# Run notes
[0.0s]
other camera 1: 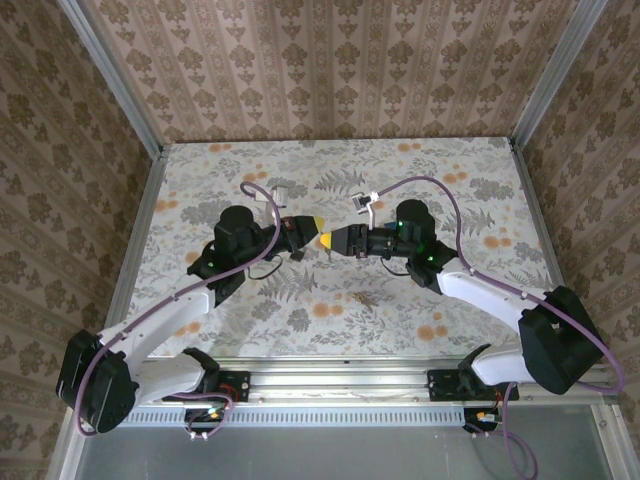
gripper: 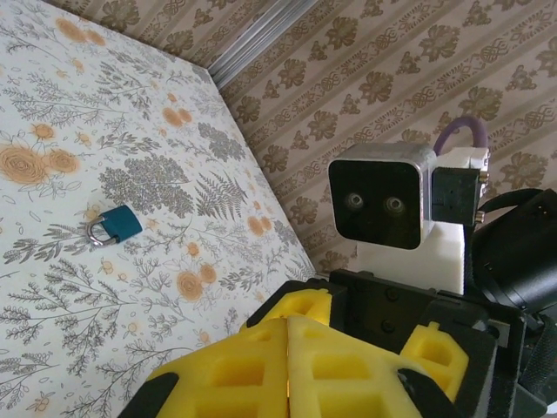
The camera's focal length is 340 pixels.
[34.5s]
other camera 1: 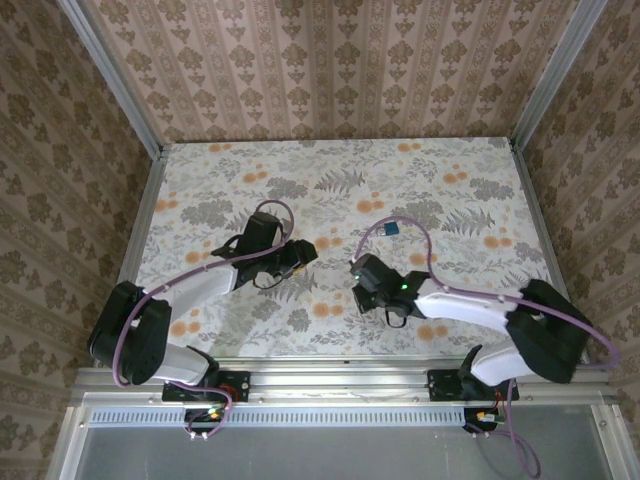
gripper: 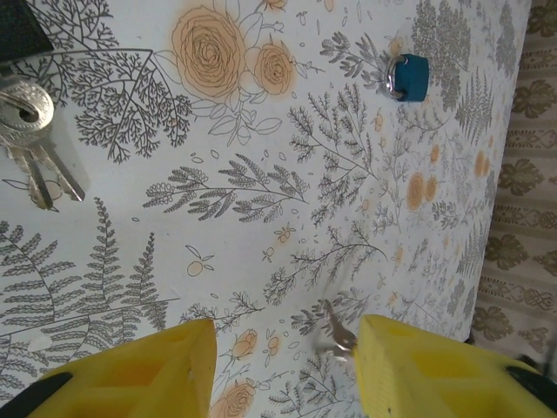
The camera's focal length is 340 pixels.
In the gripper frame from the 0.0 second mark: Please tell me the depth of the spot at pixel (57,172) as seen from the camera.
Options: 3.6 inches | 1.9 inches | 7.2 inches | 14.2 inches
14.2 inches

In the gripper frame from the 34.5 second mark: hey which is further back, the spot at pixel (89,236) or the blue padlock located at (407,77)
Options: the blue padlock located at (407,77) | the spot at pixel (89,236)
the blue padlock located at (407,77)

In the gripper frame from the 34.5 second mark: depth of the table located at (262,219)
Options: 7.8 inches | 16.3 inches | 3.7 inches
7.8 inches

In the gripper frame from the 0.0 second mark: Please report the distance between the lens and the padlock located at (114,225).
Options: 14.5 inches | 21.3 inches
14.5 inches

